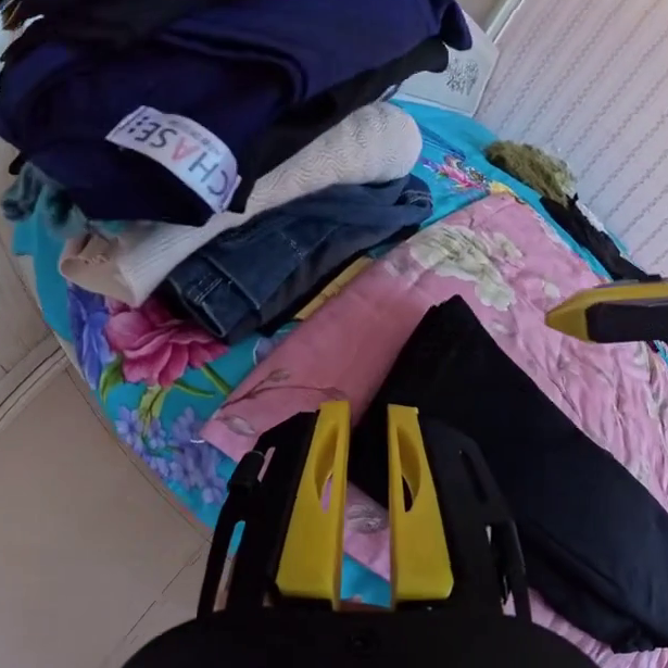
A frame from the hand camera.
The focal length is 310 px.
the surface at (197, 224) distance to camera:
4.9 inches
the surface at (382, 151) → the surface at (423, 203) length:
4.1 inches
point-to-point distance the surface at (197, 224)–the surface at (335, 275):
8.6 inches
dist the surface at (121, 568) to the surface at (252, 241):
34.0 inches
depth to the surface at (481, 140):
49.6 inches
